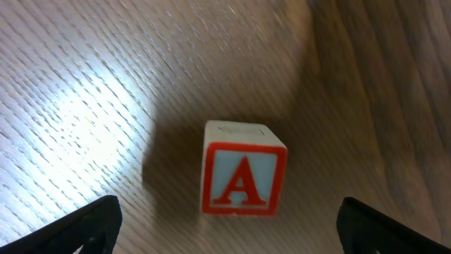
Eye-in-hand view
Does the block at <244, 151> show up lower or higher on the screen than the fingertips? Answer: higher
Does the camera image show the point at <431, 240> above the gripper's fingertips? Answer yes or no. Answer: no
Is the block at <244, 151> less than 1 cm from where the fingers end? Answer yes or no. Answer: no
